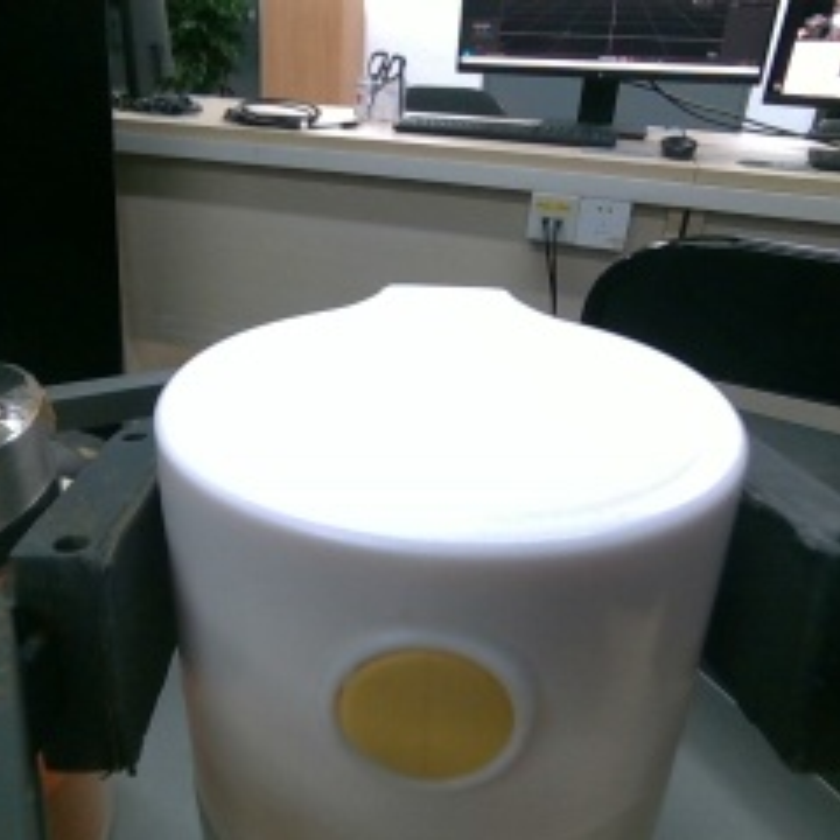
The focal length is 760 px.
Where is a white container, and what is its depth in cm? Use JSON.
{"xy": [449, 526], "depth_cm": 5.9}
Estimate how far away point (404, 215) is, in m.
1.480
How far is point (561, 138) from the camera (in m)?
1.480
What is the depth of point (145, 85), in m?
1.952
